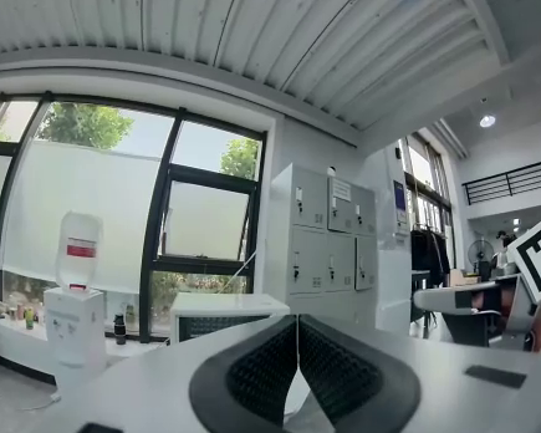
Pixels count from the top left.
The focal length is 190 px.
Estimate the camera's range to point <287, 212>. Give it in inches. 49.5
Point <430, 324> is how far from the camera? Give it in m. 1.818
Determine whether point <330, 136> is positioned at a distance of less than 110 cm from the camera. No.
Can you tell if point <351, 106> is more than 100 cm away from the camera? Yes.
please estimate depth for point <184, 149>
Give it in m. 1.841
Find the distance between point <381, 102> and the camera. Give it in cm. 180.7
